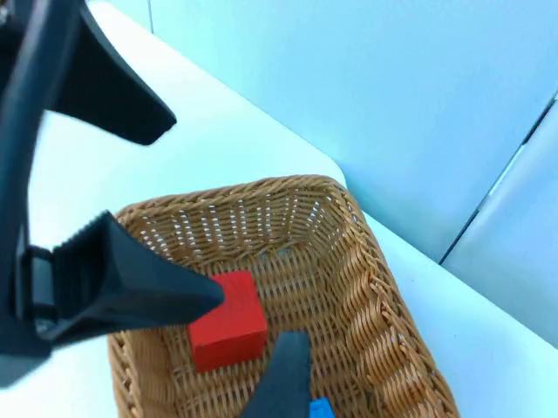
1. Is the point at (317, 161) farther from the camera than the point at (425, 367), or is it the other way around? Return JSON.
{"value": "point at (317, 161)"}
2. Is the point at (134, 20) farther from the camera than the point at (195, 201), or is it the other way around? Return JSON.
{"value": "point at (134, 20)"}
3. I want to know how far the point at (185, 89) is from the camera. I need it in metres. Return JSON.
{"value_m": 0.561}
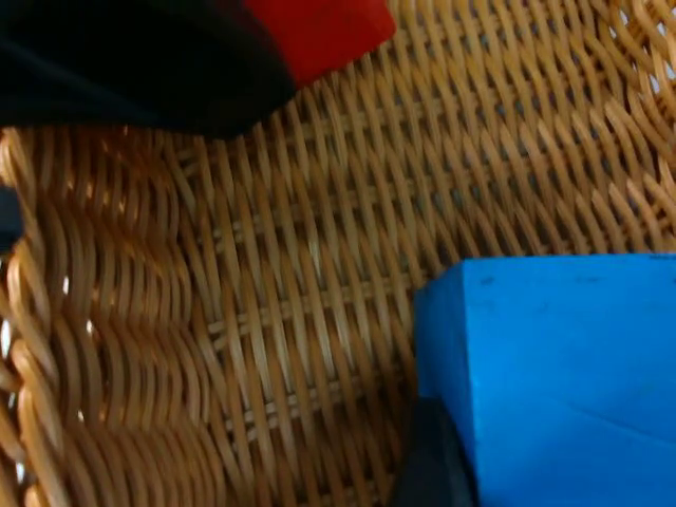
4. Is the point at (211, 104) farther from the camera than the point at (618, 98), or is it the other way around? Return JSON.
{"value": "point at (618, 98)"}
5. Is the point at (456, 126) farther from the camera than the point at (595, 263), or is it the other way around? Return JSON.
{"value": "point at (456, 126)"}
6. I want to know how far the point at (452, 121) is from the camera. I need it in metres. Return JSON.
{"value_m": 0.181}
